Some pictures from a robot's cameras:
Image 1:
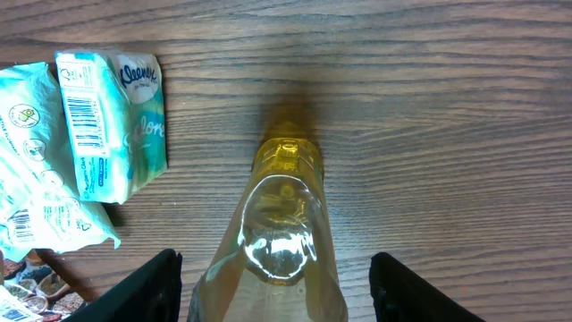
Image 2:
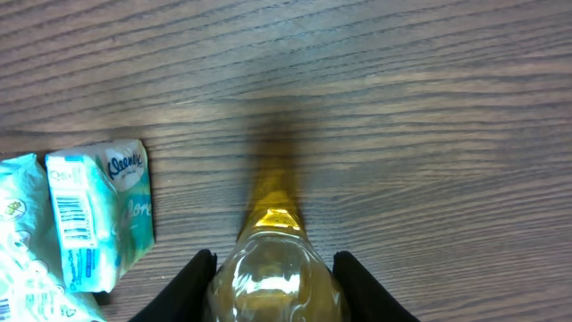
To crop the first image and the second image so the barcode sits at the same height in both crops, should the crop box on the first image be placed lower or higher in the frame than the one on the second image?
Higher
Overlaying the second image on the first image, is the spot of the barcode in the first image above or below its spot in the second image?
Above
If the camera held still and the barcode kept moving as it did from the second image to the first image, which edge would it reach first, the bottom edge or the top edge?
The top edge
